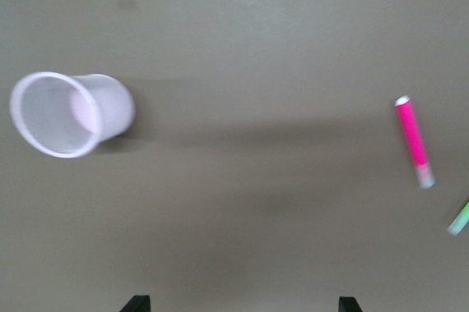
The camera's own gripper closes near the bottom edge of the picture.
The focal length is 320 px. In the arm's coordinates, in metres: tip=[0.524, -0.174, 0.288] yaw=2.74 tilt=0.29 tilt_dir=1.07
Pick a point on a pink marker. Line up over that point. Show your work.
Pink marker: at (415, 146)
Where the gripper would land: (264, 149)
Gap right in the image ~ 0.202 m
Gap up in the image ~ 0.005 m
Image right, in the arm's axes = (cos(yaw), sin(yaw)) = (cos(2.74), sin(2.74)) = (-0.920, 0.391)
Image up, in the arm's axes = (-sin(yaw), cos(yaw)) = (-0.391, -0.920)
Move = gap right * image right + gap up * image up = 0.202 * (-0.920, 0.391) + 0.005 * (-0.391, -0.920) = (-0.188, 0.074) m
Target = tip + move = (0.524, -0.174) + (-0.188, 0.074) = (0.336, -0.100) m
Distance to move = sqrt((-0.188)**2 + 0.074**2) = 0.202 m
Already lined up (within 0.02 m)? 0.202 >= 0.02, so no
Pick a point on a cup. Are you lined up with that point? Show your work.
Cup: at (62, 113)
Where the gripper would land: (264, 149)
Gap right in the image ~ -0.258 m
Gap up in the image ~ 0.055 m
Image right, in the arm's axes = (cos(yaw), sin(yaw)) = (cos(2.74), sin(2.74)) = (-0.920, 0.391)
Image up, in the arm's axes = (-sin(yaw), cos(yaw)) = (-0.391, -0.920)
Move = gap right * image right + gap up * image up = -0.258 * (-0.920, 0.391) + 0.055 * (-0.391, -0.920) = (0.216, -0.151) m
Target = tip + move = (0.524, -0.174) + (0.216, -0.151) = (0.740, -0.325) m
Distance to move = sqrt(0.216**2 + (-0.151)**2) = 0.264 m
Lined up (within 0.02 m)? 0.264 >= 0.02, so no
